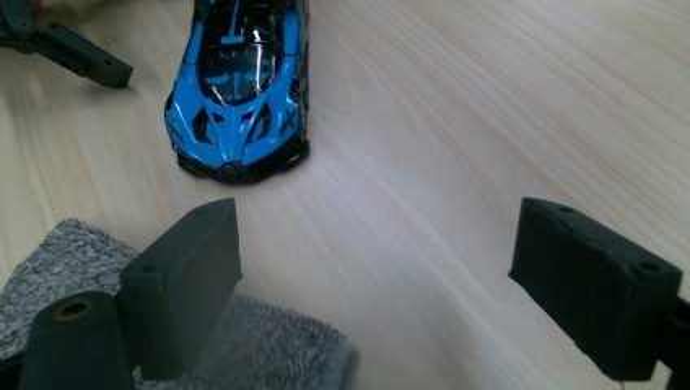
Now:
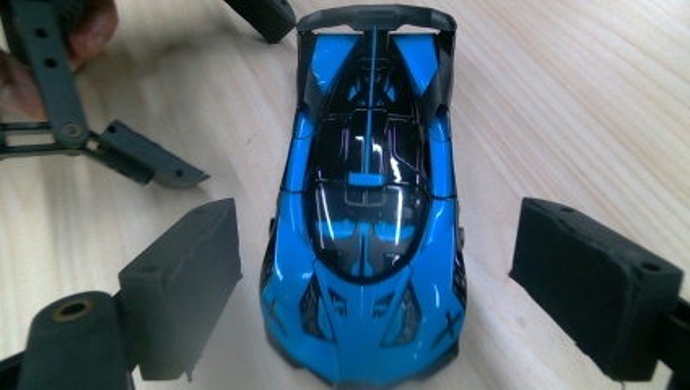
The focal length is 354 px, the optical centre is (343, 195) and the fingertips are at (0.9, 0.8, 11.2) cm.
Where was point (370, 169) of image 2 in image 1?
[235, 33]
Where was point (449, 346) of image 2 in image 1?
[292, 134]
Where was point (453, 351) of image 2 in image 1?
[301, 146]
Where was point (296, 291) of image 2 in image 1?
[190, 115]
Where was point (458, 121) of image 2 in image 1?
[319, 24]
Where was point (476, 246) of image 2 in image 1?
[328, 96]
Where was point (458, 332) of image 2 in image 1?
[296, 124]
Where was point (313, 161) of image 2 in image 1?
[202, 42]
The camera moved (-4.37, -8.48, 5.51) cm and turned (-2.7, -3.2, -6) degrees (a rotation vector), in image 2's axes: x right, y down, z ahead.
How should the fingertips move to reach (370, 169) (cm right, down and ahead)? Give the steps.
In image 1: (235, 33)
Lens distortion: small
Without the rotation = (235, 33) rotated by (2.7, 3.2, 6) degrees = (272, 5)
Disparity in y = 5 - 169 = -164 px
Pixels from centre = 5 - 195 = -190 px
Depth = (focal length * move down - pixels from centre * move ahead) / disparity = (354 * (-8.48) - (-190) * 5.51) / (-164) = (-3001.92 - (-1046.9)) / (-164) = -1955.02 / (-164) = 11.9 cm
Right of the camera = (x - centre x) * depth / focal length = (370 - 343) * 11.9 / 354 = 0.9 cm
Down from the camera = (y - centre y) * depth / focal length = (169 - 195) * 11.9 / 354 = -0.9 cm
From the fingertips = (right, down, depth) - fingertips = (0.9, -0.9, 11.9) - (0.9, 0.8, 11.2) = (0.0, -1.7, 0.7) cm
Between the fingers? maybe
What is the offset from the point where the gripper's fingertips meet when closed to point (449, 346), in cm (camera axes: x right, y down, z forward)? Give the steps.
In image 1: (292, 134)
Lens distortion: small
Without the rotation = (292, 134) rotated by (2.7, 3.2, 6) degrees = (319, 113)
Disparity in y = 113 - 346 = -233 px
Pixels from centre = 113 - 195 = -82 px
Depth = (focal length * move down - pixels from centre * move ahead) / disparity = (354 * (-8.48) - (-82) * 5.51) / (-233) = (-3001.92 - (-451.82)) / (-233) = -2550.1 / (-233) = 10.9 cm
Right of the camera = (x - centre x) * depth / focal length = (449 - 343) * 10.9 / 354 = 3.3 cm
Down from the camera = (y - centre y) * depth / focal length = (346 - 195) * 10.9 / 354 = 4.6 cm
From the fingertips = (right, down, depth) - fingertips = (3.3, 4.6, 10.9) - (0.9, 0.8, 11.2) = (2.4, 3.8, -0.3) cm
Between the fingers? no
